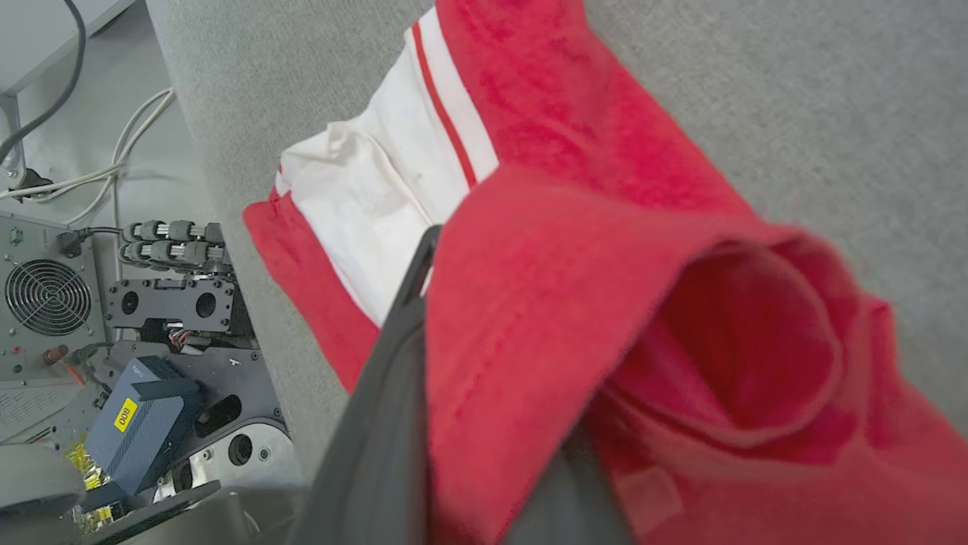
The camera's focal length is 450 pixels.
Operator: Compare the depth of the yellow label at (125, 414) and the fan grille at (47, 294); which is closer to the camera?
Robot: yellow label
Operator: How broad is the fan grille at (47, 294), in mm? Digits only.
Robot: 112
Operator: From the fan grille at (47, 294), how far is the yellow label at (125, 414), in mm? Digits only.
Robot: 310
